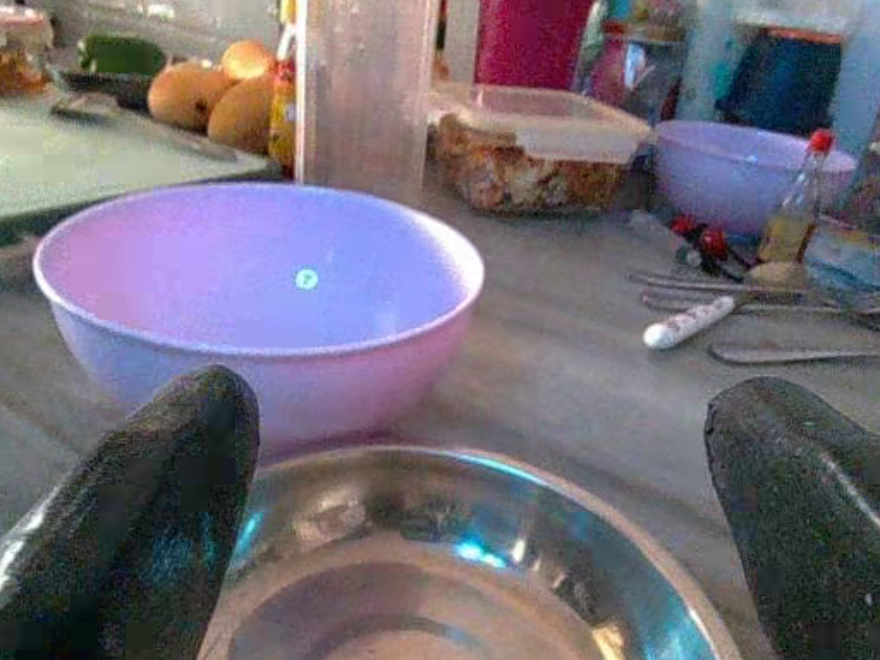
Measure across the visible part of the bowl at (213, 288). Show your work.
True size ≈ 13.4 cm
Edge pixels: (50, 234), (444, 365)
Size in pixels = √((444 - 50)² + (365 - 234)²) = 415 px
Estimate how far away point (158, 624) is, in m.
0.066
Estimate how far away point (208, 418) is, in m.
0.080
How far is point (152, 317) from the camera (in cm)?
25.0
